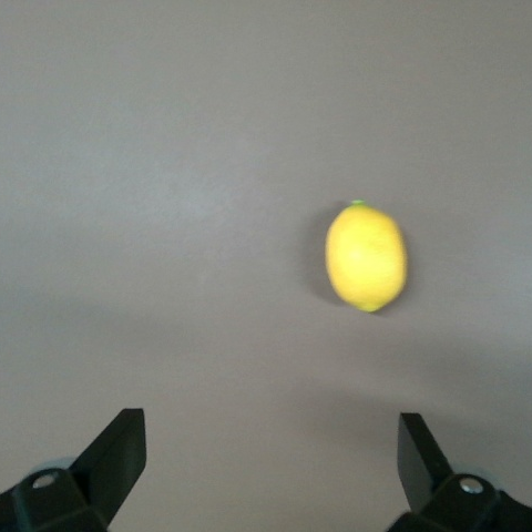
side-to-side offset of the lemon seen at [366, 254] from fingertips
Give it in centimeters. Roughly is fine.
Maybe 6 cm to the right.
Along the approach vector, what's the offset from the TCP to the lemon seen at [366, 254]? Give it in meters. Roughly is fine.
Estimated 0.17 m.
